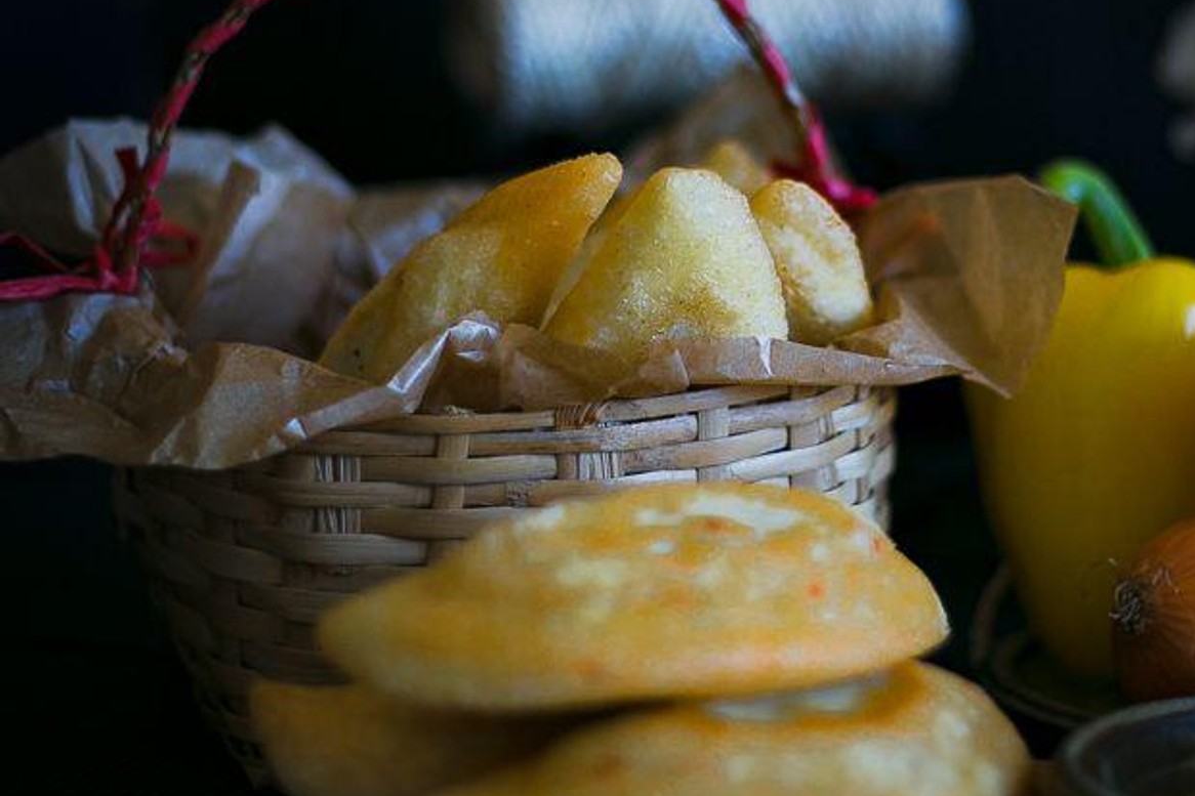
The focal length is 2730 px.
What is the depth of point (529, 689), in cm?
57.5
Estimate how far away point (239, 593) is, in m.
0.706
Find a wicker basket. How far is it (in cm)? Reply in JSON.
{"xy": [441, 465], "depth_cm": 67.6}
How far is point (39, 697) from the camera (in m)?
0.779
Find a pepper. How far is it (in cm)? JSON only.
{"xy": [1118, 408], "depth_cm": 80.3}
